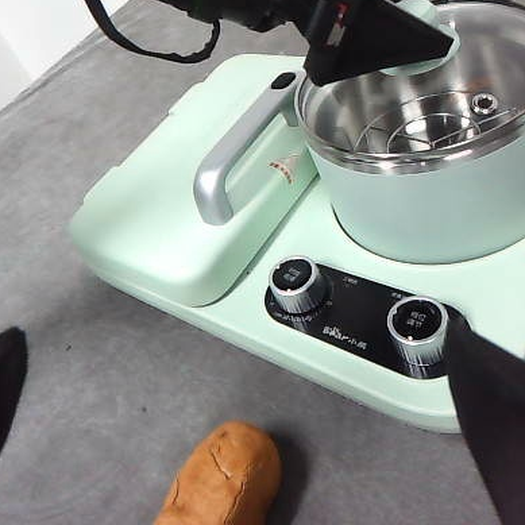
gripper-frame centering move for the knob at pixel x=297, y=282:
right: 3.9 centimeters / down: 11.5 centimeters
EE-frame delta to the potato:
left: 0.5 centimeters / down: 19.7 centimeters / forward: 15.3 centimeters
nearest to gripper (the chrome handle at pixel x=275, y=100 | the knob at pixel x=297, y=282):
the knob
